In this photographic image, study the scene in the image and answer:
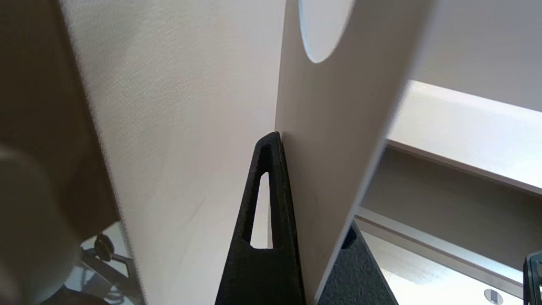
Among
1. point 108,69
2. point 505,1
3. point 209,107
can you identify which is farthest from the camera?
point 505,1

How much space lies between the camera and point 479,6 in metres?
1.106

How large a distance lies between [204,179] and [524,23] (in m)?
1.190

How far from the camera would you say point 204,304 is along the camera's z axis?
1.406ft

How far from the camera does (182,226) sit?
323mm

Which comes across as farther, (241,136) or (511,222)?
(511,222)

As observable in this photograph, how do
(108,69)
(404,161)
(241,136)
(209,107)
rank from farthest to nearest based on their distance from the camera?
(404,161), (241,136), (209,107), (108,69)

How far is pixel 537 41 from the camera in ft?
3.576

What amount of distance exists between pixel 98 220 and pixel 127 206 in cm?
2.7

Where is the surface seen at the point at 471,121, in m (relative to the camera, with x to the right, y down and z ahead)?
(0.664, -0.104, 1.171)

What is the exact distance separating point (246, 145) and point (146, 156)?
0.182 metres

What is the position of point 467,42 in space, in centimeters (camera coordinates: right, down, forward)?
(65.1, -36.5, 117.6)

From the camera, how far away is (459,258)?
1.110 m

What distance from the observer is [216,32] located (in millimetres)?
288

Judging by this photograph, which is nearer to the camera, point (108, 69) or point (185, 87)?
point (108, 69)

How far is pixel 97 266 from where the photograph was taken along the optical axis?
226mm

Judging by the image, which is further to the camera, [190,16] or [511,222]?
[511,222]

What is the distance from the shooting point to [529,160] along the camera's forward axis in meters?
1.046

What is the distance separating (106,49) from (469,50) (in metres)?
1.281

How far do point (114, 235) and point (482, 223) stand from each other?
131.1 cm

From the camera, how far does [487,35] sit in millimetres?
1140

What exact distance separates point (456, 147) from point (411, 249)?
1.191ft

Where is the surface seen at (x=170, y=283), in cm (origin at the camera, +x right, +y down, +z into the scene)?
(-10.0, 13.0, 33.2)
